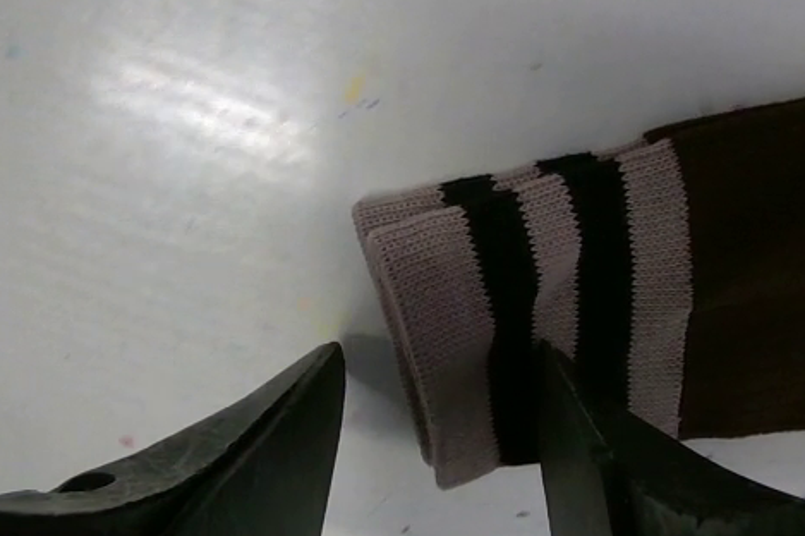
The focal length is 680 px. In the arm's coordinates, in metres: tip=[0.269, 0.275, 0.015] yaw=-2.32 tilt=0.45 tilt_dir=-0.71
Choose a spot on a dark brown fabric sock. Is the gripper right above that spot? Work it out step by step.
Dark brown fabric sock: pixel (769, 267)
Where the gripper would land: (438, 363)
Gap right in the image ≈ 0.069 m
Gap up in the image ≈ 0.022 m
Image right, in the arm's axes = (cos(yaw), sin(yaw)) = (cos(-2.32), sin(-2.32)) = (-0.681, -0.732)
Image up, in the arm's axes = (-sin(yaw), cos(yaw)) = (0.732, -0.681)
Move = gap right × image right + gap up × image up = 0.069 × (-0.681, -0.732) + 0.022 × (0.732, -0.681) = (-0.031, -0.065) m
Target = tip + move = (0.269, 0.275) + (-0.031, -0.065) = (0.238, 0.210) m
Distance to move = √((-0.031)² + (-0.065)²) = 0.072 m
Lined up (within 0.02 m)? 0.072 ≥ 0.02, so no
